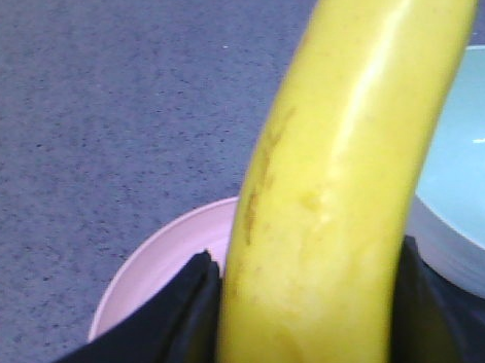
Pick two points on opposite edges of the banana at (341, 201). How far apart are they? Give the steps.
True span ≈ 3.6 cm
Endpoints: (244, 181), (407, 215)
Span in the image = √((407 − 244)² + (215 − 181)²) = 167 px
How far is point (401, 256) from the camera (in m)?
0.118
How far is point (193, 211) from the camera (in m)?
0.323
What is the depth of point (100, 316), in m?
0.273
